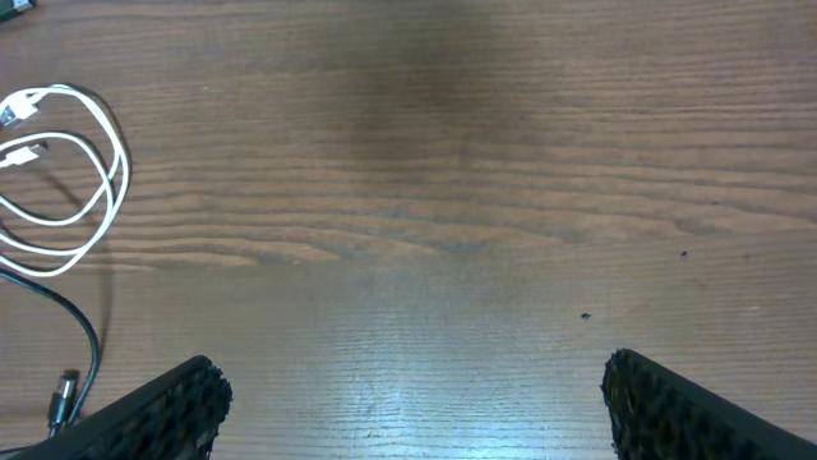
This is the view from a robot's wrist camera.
On which side, left or right, of the fingers is the plug located at [63, 399]?

left

If the hand keeps moving straight where it points, how far until the fingertips are level with the plug located at [63, 399]? [millimetres] Leave out the unit.

141

Using the camera on the wrist, should the hand be nudged up or down to point right at the plug located at [63, 399]?

down

